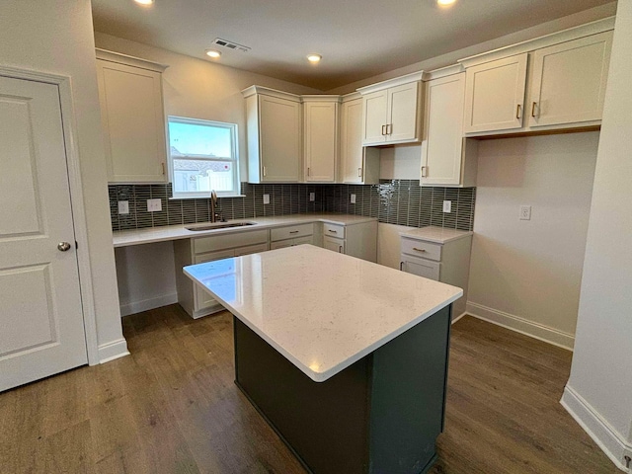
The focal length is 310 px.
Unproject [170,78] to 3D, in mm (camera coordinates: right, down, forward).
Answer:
(-1477, -1607, 3178)

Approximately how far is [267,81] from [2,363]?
3.64 meters

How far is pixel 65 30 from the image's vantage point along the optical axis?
1.99 m

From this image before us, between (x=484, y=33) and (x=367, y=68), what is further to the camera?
(x=367, y=68)

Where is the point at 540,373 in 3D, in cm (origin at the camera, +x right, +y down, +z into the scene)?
(164, 100, 229)

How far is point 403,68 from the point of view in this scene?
11.7ft

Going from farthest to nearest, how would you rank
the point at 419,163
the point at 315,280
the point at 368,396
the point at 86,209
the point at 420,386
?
the point at 419,163 → the point at 86,209 → the point at 315,280 → the point at 420,386 → the point at 368,396

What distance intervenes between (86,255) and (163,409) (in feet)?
3.92

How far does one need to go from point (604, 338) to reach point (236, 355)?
2147 millimetres

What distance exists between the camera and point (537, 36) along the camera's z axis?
8.49 ft

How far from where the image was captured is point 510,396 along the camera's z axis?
80.5 inches

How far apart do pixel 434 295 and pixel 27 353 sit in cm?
261

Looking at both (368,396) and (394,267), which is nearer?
(368,396)

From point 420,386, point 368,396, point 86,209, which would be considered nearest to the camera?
point 368,396

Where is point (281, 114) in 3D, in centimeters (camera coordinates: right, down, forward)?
(-41, -147, 374)

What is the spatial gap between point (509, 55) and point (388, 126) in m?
1.19

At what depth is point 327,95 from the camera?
13.5 ft

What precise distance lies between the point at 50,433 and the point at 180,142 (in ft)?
8.74

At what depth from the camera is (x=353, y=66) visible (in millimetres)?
3559

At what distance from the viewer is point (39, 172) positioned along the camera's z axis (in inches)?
78.7

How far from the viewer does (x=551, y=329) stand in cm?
274

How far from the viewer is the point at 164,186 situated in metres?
3.28

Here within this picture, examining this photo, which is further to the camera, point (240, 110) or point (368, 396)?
point (240, 110)
